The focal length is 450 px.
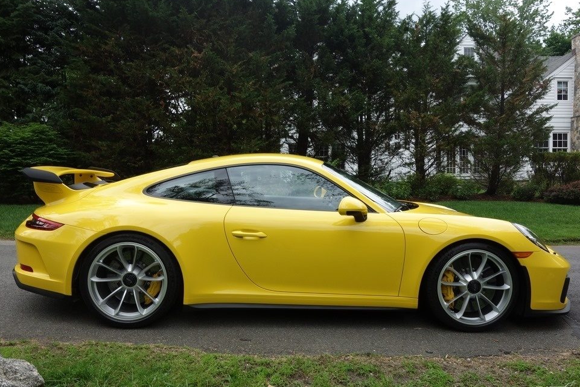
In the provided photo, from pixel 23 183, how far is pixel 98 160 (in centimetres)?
219

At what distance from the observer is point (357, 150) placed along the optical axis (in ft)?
44.9

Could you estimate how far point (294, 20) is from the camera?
44.7ft

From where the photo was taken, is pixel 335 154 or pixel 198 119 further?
pixel 335 154

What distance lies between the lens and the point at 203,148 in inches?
442

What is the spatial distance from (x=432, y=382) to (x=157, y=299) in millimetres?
1978

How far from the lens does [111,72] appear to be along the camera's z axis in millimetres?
12882

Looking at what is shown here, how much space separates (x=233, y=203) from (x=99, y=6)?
12713 mm

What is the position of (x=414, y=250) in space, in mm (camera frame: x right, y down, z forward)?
(908, 413, 3271)

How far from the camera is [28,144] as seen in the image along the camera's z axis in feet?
40.2

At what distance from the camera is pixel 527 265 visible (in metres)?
3.31

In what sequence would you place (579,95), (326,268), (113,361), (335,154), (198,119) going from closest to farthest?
1. (113,361)
2. (326,268)
3. (198,119)
4. (335,154)
5. (579,95)

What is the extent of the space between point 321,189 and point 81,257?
187 centimetres

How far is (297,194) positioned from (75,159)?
11.3 m

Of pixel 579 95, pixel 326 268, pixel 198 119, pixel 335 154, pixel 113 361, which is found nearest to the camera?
pixel 113 361

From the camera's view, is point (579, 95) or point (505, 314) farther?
point (579, 95)

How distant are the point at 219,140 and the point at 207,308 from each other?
8283 millimetres

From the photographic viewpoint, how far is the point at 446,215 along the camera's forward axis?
3497 millimetres

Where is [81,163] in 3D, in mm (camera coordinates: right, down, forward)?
(-5869, -833, 12590)

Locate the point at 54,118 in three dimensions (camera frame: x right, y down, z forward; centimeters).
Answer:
(-698, -223, 1322)

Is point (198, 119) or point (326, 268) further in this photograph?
point (198, 119)

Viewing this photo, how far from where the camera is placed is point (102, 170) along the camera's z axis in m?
4.57

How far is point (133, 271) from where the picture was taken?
10.8ft
